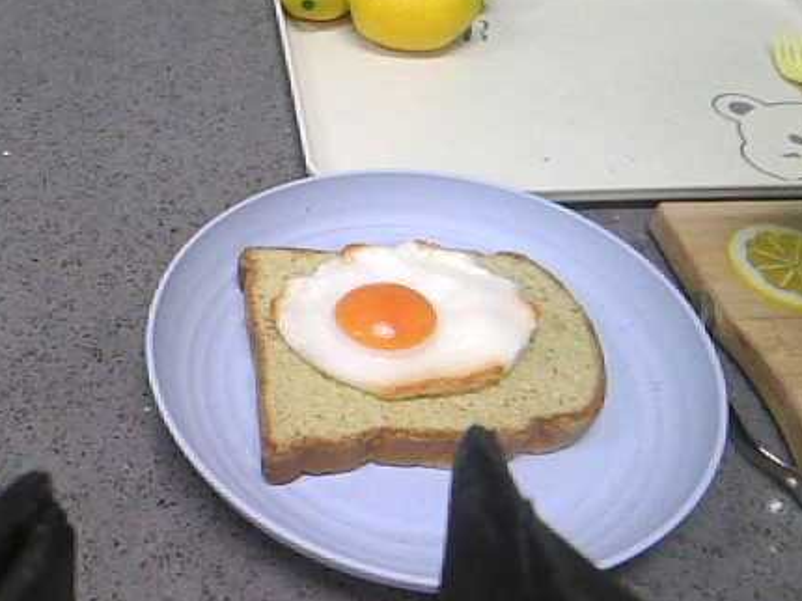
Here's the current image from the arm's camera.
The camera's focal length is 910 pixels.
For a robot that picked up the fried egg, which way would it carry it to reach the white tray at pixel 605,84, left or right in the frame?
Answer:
right
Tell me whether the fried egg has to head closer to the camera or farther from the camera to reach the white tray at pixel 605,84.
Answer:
farther
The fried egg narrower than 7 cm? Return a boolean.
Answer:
False
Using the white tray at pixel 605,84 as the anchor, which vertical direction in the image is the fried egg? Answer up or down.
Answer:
down
